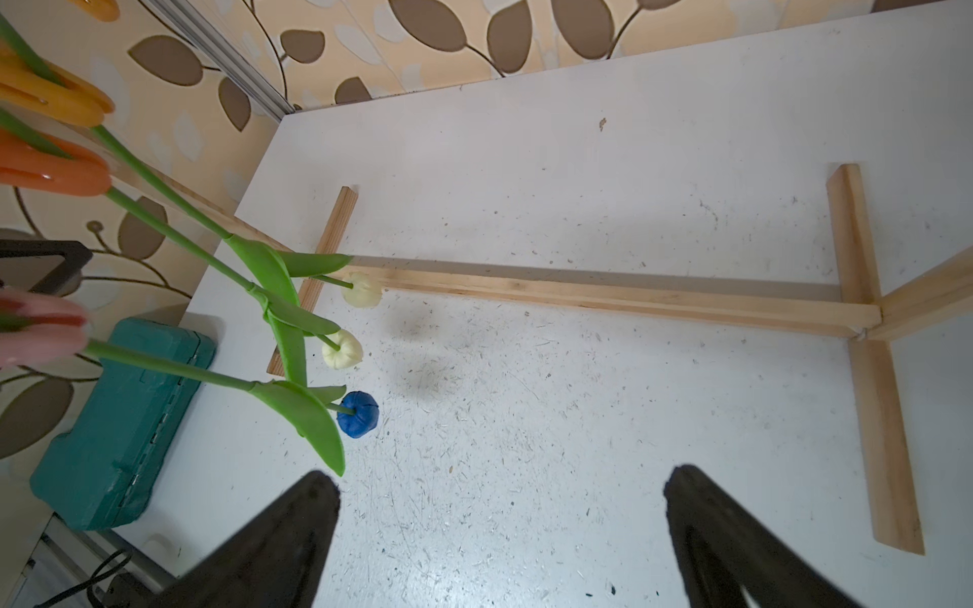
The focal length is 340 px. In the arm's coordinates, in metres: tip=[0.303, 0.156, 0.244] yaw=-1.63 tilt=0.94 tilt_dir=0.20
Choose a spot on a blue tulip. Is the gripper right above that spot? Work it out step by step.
Blue tulip: at (356, 425)
Going straight down, the gripper lands at: (585, 474)
Gap right in the image: about -0.179 m
Gap up in the image: about 0.033 m
Image right, in the arm's axes = (cos(yaw), sin(yaw)) = (cos(-1.63), sin(-1.63)) = (-0.059, -0.998)
Image up, in the arm's axes = (-sin(yaw), cos(yaw)) = (0.998, -0.059)
Move = gap right * image right + gap up * image up = -0.179 * (-0.059, -0.998) + 0.033 * (0.998, -0.059) = (0.043, 0.177) m
New position = tip + move = (0.303, 0.156) + (0.043, 0.177) = (0.346, 0.333) m
Distance to move = sqrt(0.043^2 + 0.177^2) = 0.182 m
Lined up (within 0.02 m)? 0.182 >= 0.02, so no
